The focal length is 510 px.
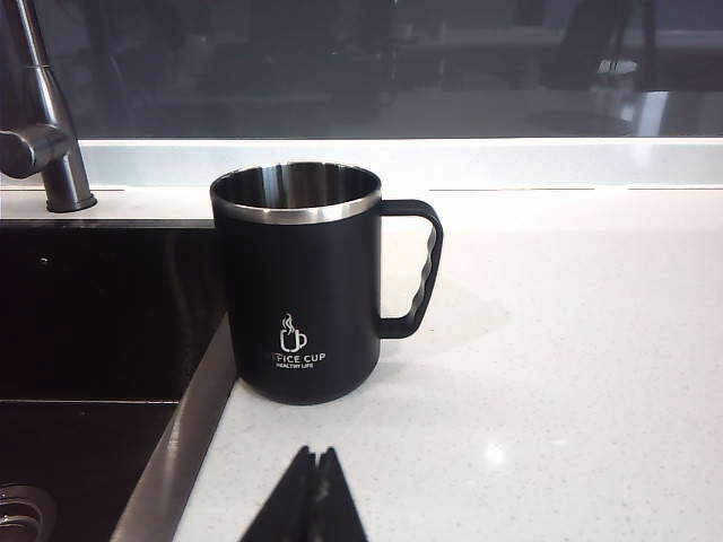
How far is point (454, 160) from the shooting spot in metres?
0.59

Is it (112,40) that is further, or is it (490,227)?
(112,40)

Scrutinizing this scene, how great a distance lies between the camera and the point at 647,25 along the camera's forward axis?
0.55 meters

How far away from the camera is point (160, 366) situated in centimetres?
52.7

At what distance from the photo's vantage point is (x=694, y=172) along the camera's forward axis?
60.1 centimetres

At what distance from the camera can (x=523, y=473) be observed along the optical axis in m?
0.23

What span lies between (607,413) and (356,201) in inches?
6.59

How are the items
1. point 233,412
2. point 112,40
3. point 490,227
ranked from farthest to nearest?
point 112,40 > point 490,227 > point 233,412

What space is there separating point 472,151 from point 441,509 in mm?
454

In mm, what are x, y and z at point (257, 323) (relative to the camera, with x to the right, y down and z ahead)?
(-53, 26, 246)

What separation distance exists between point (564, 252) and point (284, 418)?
293 millimetres

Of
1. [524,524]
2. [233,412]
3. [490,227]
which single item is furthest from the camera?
[490,227]

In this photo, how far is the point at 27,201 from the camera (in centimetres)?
56.0

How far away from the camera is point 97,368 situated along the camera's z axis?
20.79 inches

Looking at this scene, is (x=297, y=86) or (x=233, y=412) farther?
(x=297, y=86)

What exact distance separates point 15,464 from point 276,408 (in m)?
0.32

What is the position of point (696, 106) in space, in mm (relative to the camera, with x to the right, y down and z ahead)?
(375, -186, 588)

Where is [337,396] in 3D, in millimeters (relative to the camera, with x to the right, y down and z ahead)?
(-16, 66, 267)

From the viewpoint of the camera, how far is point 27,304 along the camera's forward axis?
499 millimetres

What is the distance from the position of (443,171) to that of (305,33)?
8.37 inches

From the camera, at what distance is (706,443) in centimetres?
24.4

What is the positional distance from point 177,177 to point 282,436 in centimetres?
43.9

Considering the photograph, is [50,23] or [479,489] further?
[50,23]
